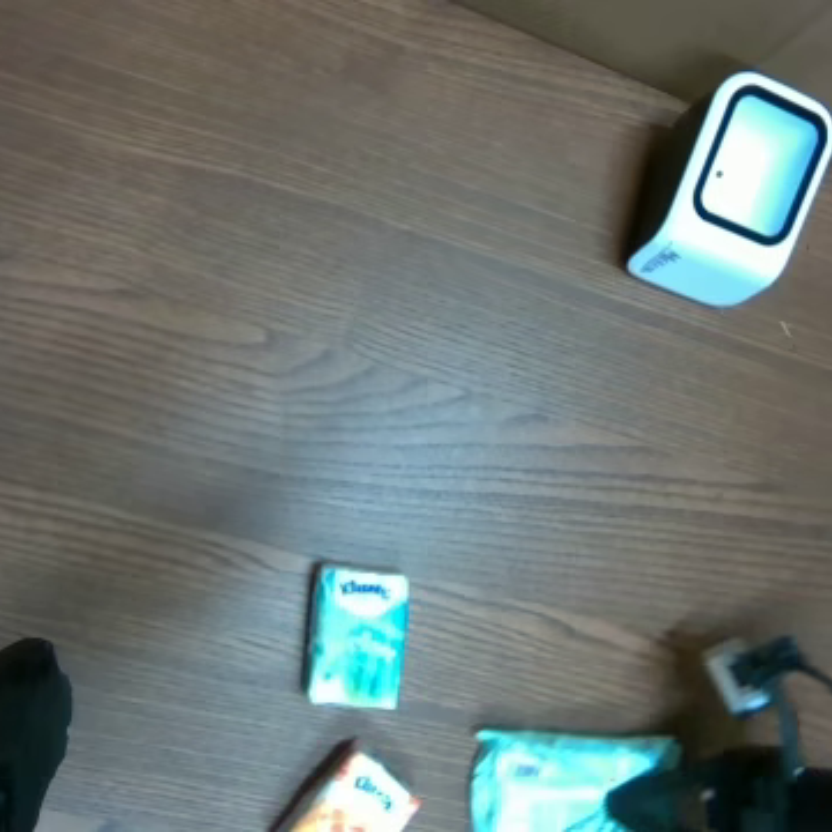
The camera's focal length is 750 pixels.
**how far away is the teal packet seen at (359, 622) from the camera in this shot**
The camera is 418mm from the teal packet seen at (359, 622).

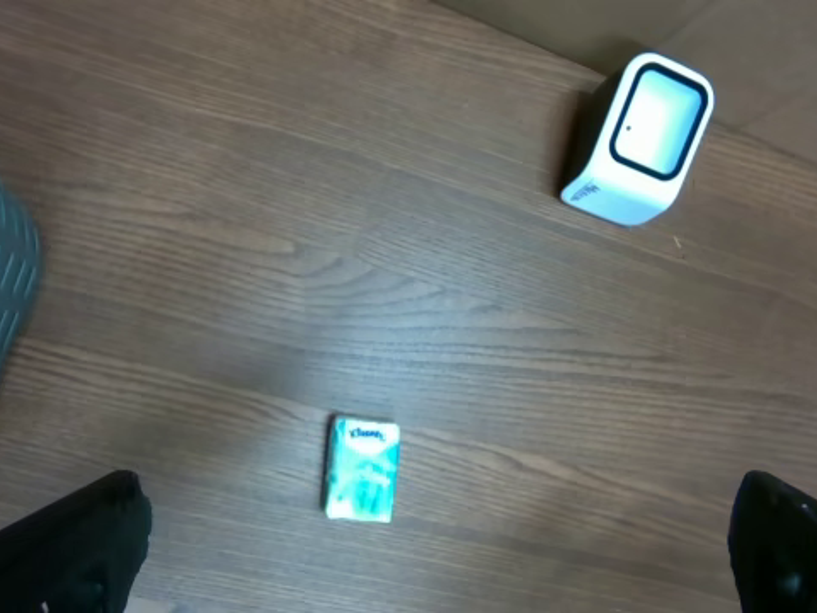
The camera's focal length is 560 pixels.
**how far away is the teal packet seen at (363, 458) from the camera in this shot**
The camera is 418mm from the teal packet seen at (363, 458).

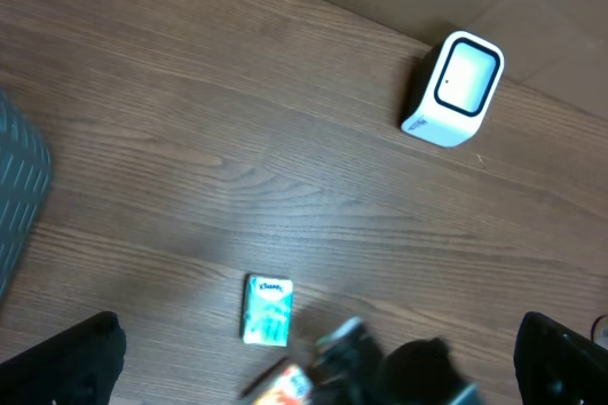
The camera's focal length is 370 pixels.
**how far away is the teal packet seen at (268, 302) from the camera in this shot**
The camera is 419mm from the teal packet seen at (268, 302).

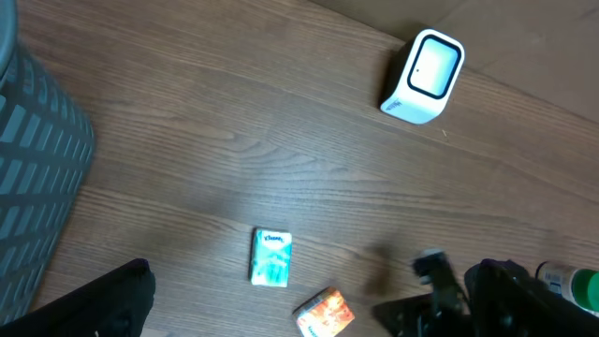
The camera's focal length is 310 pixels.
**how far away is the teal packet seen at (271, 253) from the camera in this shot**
The camera is 419mm from the teal packet seen at (271, 253).

